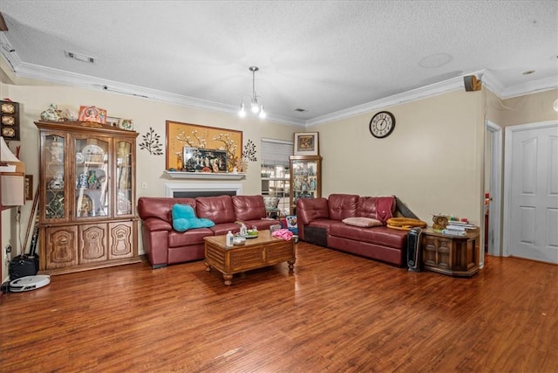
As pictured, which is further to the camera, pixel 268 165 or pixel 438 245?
pixel 268 165

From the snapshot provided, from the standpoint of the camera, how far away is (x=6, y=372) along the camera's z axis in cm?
165

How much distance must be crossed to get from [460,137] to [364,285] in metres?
2.60

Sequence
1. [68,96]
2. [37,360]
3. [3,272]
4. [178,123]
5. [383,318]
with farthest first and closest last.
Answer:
[178,123] > [68,96] > [3,272] > [383,318] > [37,360]

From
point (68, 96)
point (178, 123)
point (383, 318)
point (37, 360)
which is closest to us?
point (37, 360)

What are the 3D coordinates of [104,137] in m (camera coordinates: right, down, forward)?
(-2.46, -0.69, 3.74)

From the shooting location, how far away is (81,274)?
133 inches

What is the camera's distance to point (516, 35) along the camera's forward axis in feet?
8.80

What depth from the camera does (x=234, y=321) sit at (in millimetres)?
2283

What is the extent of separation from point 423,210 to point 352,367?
3.31 m

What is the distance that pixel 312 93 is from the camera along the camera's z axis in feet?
15.0

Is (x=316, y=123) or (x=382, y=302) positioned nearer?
(x=382, y=302)

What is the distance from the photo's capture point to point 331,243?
4609mm

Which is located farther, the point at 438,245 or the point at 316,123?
the point at 316,123

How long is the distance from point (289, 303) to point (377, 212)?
105 inches

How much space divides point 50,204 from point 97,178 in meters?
0.62

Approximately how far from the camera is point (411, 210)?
4492 mm

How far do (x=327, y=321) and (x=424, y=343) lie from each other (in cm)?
73

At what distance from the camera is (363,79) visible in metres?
3.89

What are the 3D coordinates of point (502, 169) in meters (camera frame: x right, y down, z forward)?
(3.60, -0.27, 4.27)

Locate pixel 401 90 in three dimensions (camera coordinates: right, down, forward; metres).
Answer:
(2.01, -1.58, 4.36)

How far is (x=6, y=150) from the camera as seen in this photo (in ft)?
8.54

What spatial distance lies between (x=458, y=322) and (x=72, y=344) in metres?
3.06
